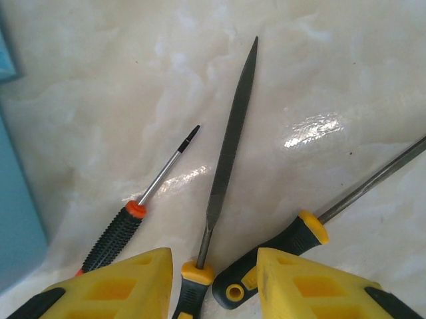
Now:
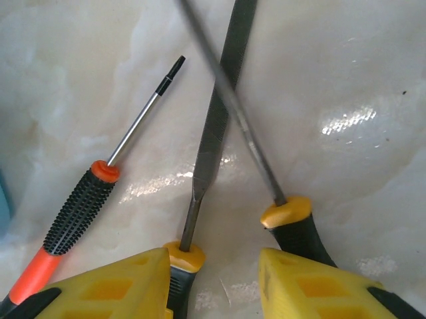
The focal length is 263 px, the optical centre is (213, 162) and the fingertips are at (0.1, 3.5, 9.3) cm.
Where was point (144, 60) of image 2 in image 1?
[167, 124]
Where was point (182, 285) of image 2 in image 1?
[198, 295]
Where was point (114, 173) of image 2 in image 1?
[143, 211]
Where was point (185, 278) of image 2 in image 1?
[201, 289]
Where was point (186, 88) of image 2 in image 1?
[200, 146]
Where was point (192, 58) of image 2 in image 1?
[205, 124]
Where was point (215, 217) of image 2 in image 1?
[223, 242]
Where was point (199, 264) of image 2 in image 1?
[211, 278]
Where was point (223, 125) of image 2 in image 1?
[228, 175]
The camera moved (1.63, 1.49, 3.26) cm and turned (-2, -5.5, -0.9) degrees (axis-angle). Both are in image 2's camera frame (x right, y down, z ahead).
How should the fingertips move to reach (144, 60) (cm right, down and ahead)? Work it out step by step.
Match in image 1: (167, 124)
Lens distortion: small
With the camera's turn undone = (167, 124) rotated by (2, 5.5, 0.9) degrees = (193, 115)
Parallax in y = 115 − 60 = 55 px
Pixels from centre = 115 − 162 = -47 px
Depth = (focal length × move down − pixels from centre × move ahead) / parallax = (263 × 1.49 − (-47) × 3.26) / 55 = (391.87 − (-153.22)) / 55 = 545.09 / 55 = 9.9 cm
Right of the camera = (x − centre x) × depth / focal length = (144 − 213) × 9.9 / 263 = -2.6 cm
Down from the camera = (y − centre y) × depth / focal length = (60 − 162) × 9.9 / 263 = -3.8 cm
Offset = (right, down, depth) − fingertips = (-2.6, -3.8, 9.9) − (0.1, 3.5, 9.3) = (-2.7, -7.3, 0.6) cm
Is that point where the fingertips would close? no
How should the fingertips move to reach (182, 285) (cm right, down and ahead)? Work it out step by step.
Match in image 1: (198, 295)
Lens distortion: small
With the camera's turn undone = (198, 295) rotated by (2, 5.5, 0.9) degrees = (221, 283)
Parallax in x = 221 − 182 = 39 px
Pixels from centre = 221 − 213 = 8 px
Depth = (focal length × move right − pixels from centre × move ahead) / parallax = (263 × 1.63 − 8 × 3.26) / 39 = (428.69 − 26.08) / 39 = 402.61 / 39 = 10.3 cm
Right of the camera = (x − centre x) × depth / focal length = (182 − 213) × 10.3 / 263 = -1.2 cm
Down from the camera = (y − centre y) × depth / focal length = (285 − 162) × 10.3 / 263 = 4.8 cm
Offset = (right, down, depth) − fingertips = (-1.2, 4.8, 10.3) − (0.1, 3.5, 9.3) = (-1.3, 1.3, 1.0) cm
Is that point where the fingertips would close? maybe
